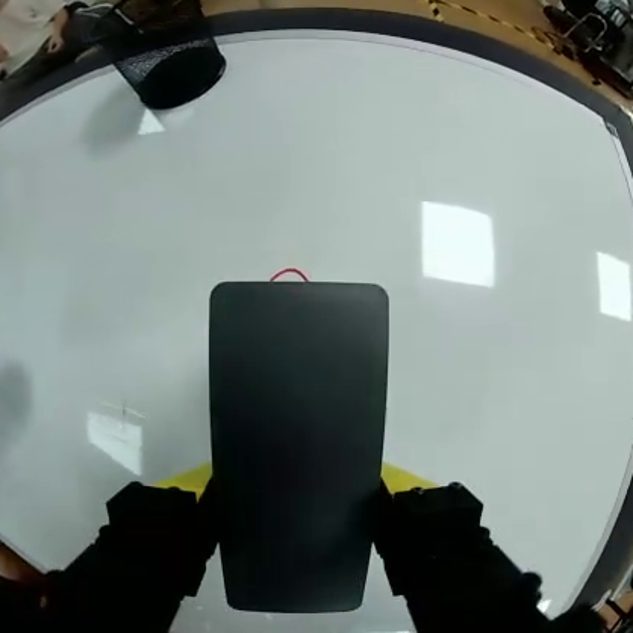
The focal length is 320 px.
For the whiteboard at <497, 167> to get to the eraser at <296, 392>, it must be dragged across the image to the left.
the depth move for the eraser at <296, 392> to reach the whiteboard at <497, 167>, relative to the camera, is farther
Looking at the image, the eraser at <296, 392> is positioned relative to the whiteboard at <497, 167> in this vertical direction: down.
